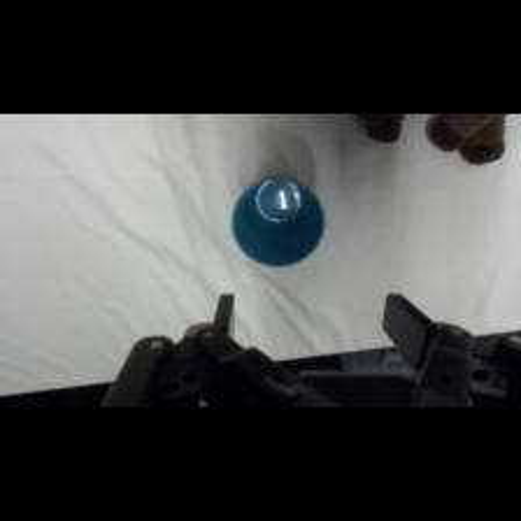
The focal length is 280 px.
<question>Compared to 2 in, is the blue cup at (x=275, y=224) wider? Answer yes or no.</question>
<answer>Yes</answer>
